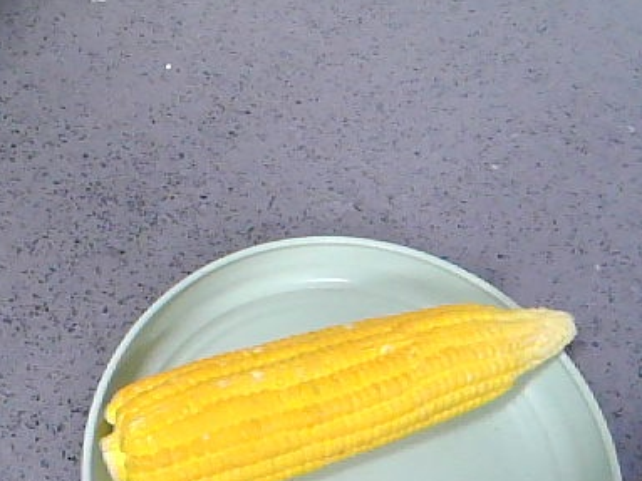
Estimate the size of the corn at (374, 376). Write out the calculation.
Physical size: about 17.8 cm
Edges: (105, 463), (568, 315)
Size in the image = sqrt((568 - 105)^2 + (463 - 315)^2) = 486 px
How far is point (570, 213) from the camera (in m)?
0.391
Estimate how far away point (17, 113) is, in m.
0.390
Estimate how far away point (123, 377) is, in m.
0.306
